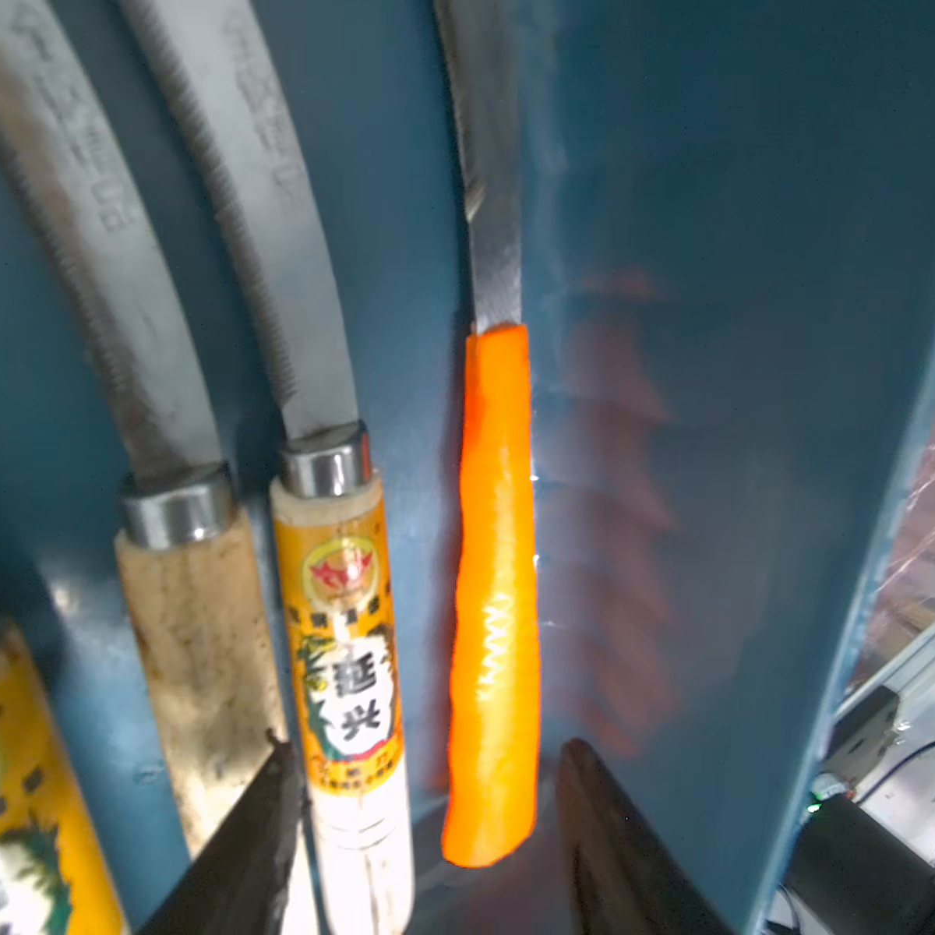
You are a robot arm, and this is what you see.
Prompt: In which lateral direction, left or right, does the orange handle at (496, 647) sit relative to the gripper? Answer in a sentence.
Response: Pretty sure it's right.

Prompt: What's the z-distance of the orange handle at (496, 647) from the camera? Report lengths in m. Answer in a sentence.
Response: The depth is 0.134 metres.

